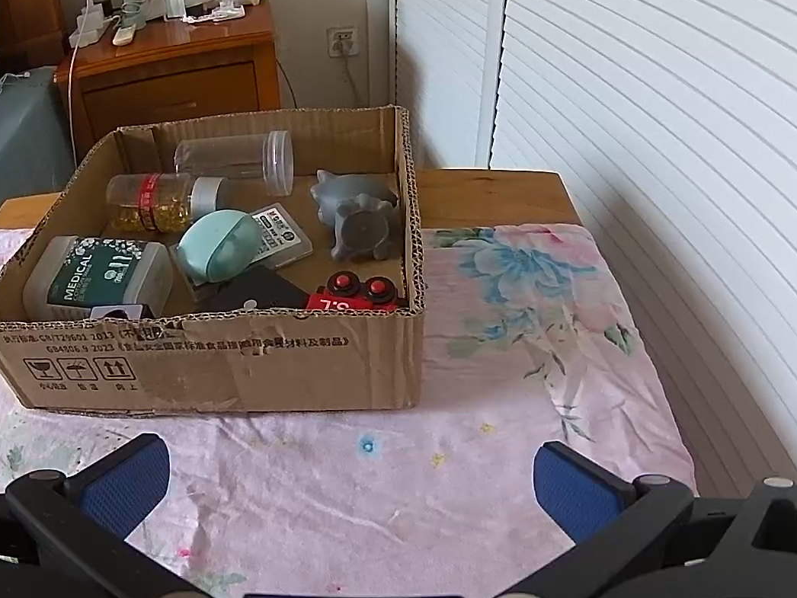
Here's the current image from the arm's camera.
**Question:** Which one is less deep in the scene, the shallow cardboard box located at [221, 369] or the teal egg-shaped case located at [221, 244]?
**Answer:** The shallow cardboard box is closest.

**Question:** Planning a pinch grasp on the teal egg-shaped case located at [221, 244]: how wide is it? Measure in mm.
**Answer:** The teal egg-shaped case located at [221, 244]: about 57 mm.

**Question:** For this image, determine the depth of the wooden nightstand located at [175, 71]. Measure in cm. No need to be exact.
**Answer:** Estimated at 104 cm.

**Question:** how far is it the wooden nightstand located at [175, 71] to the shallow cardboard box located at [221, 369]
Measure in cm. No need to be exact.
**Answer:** Around 96 cm, point to point.

